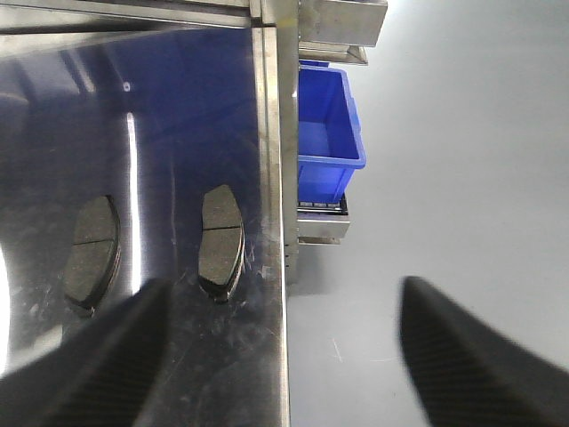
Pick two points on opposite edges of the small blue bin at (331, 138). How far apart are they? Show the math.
Physical size ≈ 39.9 cm
Edges: (331, 68), (332, 202)
Size in pixels = √((332 − 331)² + (202 − 68)²) = 134 px
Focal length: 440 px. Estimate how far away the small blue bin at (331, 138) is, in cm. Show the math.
Distance from the camera = focal length × physical size / size in pixels = 440 × 39.9 / 134 = 131.0 cm
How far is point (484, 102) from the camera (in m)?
1.837
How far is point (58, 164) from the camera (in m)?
0.442
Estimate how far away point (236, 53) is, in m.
0.561
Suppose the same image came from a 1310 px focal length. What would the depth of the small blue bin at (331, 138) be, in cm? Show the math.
Distance from the camera = focal length × physical size / size in pixels = 1310 × 39.9 / 134 = 390.1 cm
